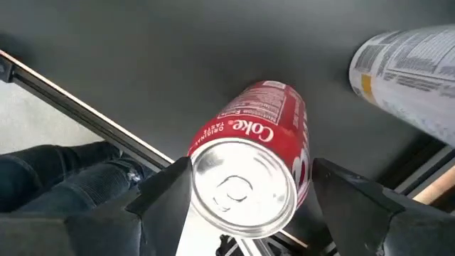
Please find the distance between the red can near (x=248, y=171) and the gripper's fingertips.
around 0.9 centimeters
